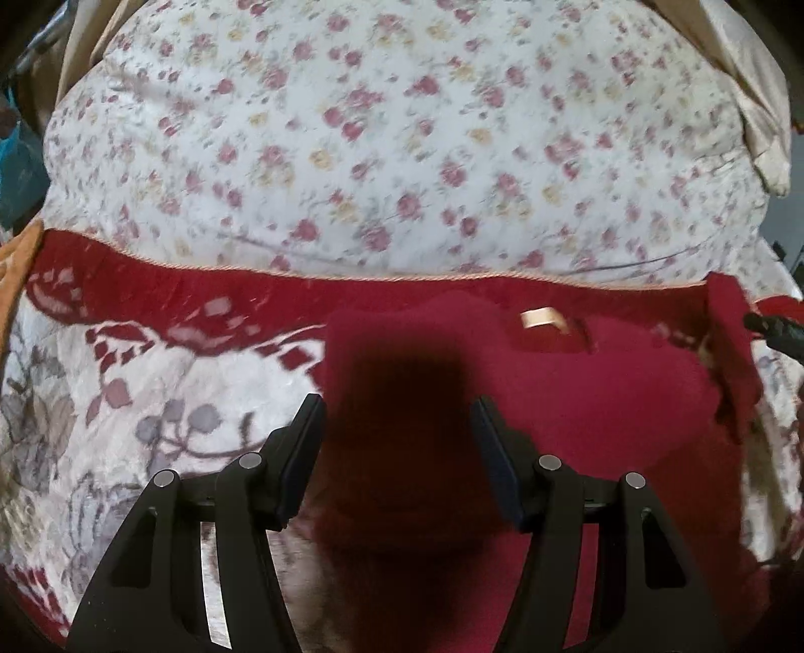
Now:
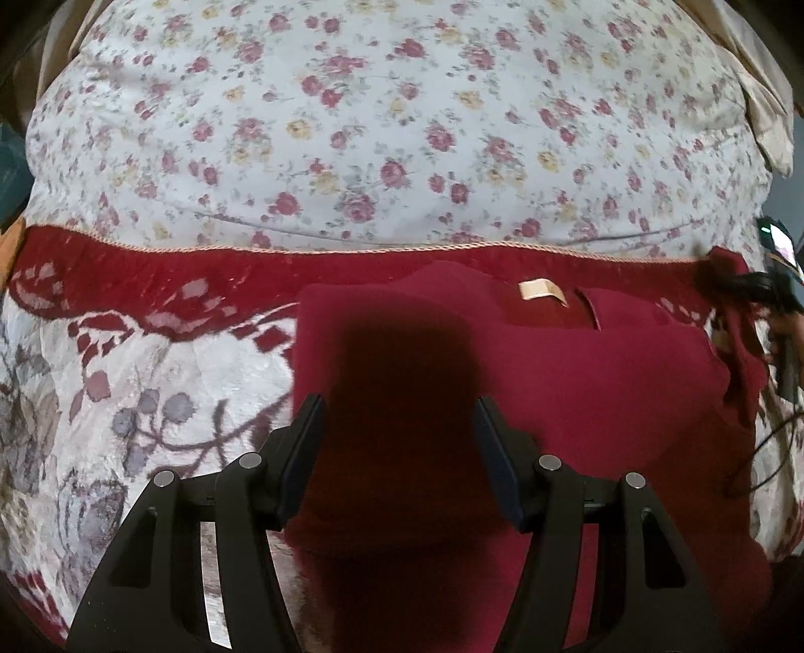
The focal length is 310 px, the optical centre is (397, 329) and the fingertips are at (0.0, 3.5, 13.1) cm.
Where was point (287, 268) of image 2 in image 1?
[307, 292]
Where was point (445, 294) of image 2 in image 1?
[457, 321]
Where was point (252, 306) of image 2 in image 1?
[274, 327]
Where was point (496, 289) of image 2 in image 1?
[501, 317]
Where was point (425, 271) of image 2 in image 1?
[437, 300]
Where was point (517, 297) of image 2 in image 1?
[520, 325]
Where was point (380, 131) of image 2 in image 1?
[397, 165]
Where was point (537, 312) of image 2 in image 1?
[538, 339]
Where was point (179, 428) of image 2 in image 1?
[205, 437]
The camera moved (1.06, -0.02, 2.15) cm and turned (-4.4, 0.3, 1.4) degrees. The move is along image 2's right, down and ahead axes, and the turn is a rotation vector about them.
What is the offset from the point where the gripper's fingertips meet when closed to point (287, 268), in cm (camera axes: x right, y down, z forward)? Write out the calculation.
In image 1: (307, 292)
Lens distortion: too large to triangulate
Estimated depth ≈ 28.4 cm
Right of the camera ≈ -10.7 cm
Down from the camera ≈ -5.8 cm
Offset = (right, down, depth) - fingertips = (-10.7, -5.8, 28.4) - (0.0, 3.5, 13.1) = (-10.7, -9.3, 15.3) cm
Would closing now pinch that exact spot? no
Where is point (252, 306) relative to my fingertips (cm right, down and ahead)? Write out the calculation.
In image 1: (274, 327)
Lens distortion: too large to triangulate
Estimated depth ≈ 24.1 cm
Right of the camera ≈ -12.3 cm
Down from the camera ≈ -1.9 cm
Offset = (right, down, depth) - fingertips = (-12.3, -1.9, 24.1) - (0.0, 3.5, 13.1) = (-12.3, -5.4, 11.0) cm
Would closing now pinch that exact spot? no
